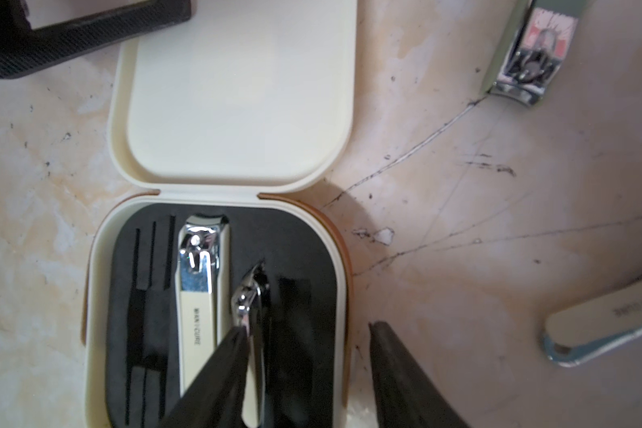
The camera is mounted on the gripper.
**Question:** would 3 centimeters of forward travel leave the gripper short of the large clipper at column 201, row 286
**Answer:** no

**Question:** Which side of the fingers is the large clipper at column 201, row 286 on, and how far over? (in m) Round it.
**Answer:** left: 0.04 meters

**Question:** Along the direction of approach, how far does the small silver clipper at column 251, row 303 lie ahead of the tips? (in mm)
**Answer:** approx. 10 millimeters

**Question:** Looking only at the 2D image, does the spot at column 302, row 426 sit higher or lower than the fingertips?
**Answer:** lower

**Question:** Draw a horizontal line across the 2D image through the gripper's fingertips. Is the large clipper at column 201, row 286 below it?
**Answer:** no

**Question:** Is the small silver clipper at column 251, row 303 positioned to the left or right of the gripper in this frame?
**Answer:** left

